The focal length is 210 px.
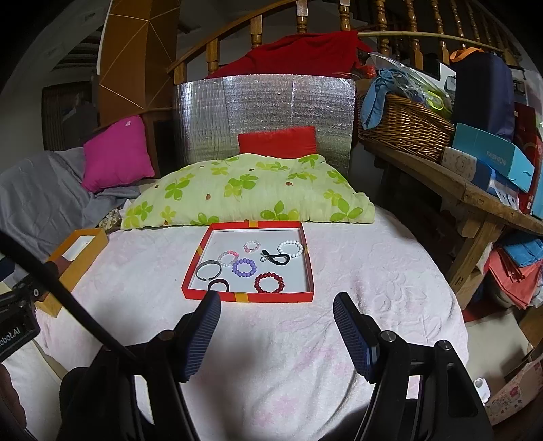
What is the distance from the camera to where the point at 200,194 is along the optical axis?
0.64 m

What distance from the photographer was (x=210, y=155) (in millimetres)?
1137

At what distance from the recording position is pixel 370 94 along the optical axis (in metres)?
0.58

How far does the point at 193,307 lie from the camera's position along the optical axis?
38.8 centimetres

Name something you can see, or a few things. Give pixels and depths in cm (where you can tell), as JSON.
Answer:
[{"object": "grey open bangle", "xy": [209, 269]}, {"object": "white beaded bracelet", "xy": [290, 248]}, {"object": "black clip", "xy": [276, 258], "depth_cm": 50.8}, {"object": "black ring-shaped band", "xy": [219, 285]}, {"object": "dark red beaded bracelet", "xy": [269, 282]}, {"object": "green clover-print pillow", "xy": [251, 190], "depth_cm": 63.6}]

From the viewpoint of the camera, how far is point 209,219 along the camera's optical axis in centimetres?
63.4

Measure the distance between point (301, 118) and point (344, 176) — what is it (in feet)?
1.36

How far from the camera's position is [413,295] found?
0.40 metres

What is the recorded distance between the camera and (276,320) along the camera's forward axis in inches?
14.41

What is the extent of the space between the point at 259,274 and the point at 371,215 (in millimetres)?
443

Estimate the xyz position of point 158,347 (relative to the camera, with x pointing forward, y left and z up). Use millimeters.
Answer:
(66, 47, -44)

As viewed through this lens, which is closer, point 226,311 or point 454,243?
point 226,311

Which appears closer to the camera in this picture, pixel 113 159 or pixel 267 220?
pixel 267 220

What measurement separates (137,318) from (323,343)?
37.4cm

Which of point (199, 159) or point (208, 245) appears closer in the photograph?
point (208, 245)

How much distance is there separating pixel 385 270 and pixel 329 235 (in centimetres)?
19.9

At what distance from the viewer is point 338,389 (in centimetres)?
25.7

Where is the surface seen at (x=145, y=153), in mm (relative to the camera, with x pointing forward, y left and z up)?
(800, 625, 410)
